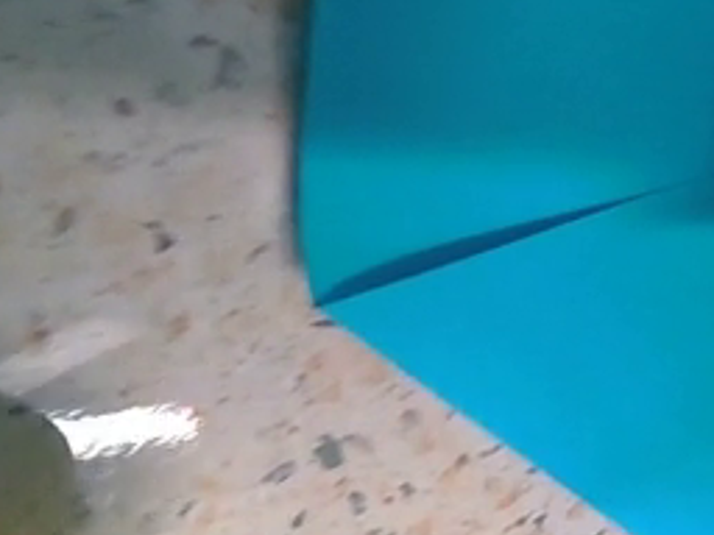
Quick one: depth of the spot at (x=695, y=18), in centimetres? 12.1 cm
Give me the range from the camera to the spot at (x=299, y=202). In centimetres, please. 10.0 cm
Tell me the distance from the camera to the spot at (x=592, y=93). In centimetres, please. 11.6 cm
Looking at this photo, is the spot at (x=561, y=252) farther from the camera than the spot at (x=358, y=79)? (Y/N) Y
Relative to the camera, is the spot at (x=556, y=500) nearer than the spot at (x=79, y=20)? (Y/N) N
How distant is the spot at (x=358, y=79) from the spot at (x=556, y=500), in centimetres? 7.4 cm
